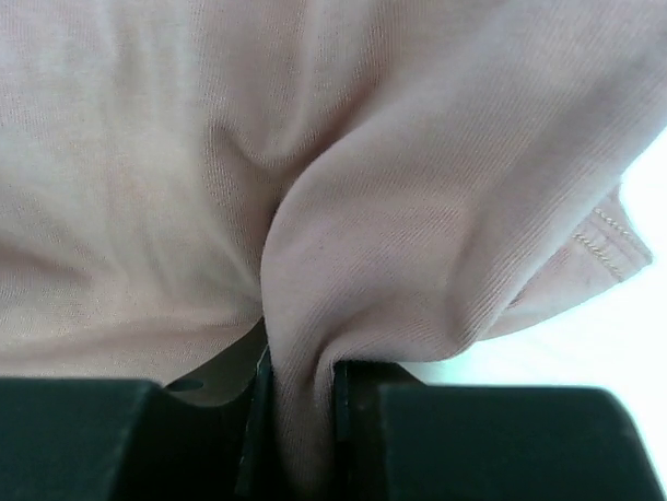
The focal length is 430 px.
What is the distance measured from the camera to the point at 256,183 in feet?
0.461

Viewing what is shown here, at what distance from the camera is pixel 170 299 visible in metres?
0.158

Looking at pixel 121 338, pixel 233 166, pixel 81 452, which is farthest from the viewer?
pixel 121 338

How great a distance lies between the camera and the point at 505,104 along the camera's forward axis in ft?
0.326

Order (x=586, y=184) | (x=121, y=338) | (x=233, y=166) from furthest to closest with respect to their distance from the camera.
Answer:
1. (x=121, y=338)
2. (x=233, y=166)
3. (x=586, y=184)

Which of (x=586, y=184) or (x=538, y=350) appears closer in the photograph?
(x=586, y=184)

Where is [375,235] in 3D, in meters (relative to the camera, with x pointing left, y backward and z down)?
(-0.010, -0.103, -0.003)

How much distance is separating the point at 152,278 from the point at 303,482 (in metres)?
0.095

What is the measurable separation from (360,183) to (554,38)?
0.053 m

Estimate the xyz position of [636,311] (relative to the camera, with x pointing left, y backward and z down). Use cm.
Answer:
(-11.2, -15.6, 2.2)

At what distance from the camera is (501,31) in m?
0.101

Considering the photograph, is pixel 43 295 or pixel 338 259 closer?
pixel 338 259

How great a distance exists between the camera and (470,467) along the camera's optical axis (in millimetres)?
30

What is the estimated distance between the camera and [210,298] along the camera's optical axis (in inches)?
6.21

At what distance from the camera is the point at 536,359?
165 millimetres

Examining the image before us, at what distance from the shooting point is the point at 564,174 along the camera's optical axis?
0.098 metres

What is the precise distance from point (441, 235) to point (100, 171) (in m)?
0.112

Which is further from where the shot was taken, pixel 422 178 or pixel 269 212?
pixel 269 212

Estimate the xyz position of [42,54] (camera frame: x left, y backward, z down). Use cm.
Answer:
(8.7, -12.8, -5.9)

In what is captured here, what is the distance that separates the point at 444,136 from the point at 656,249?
0.101 metres

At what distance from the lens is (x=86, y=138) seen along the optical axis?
138mm

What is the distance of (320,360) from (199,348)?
0.266 ft

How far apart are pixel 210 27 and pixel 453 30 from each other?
0.220 feet
